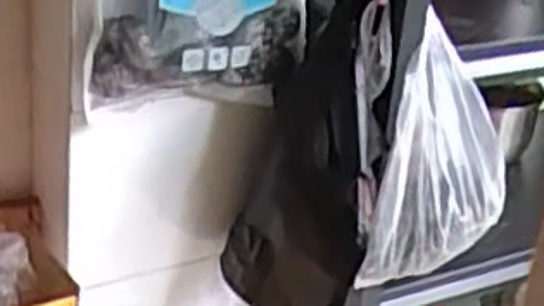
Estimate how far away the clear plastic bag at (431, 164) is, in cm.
131.1
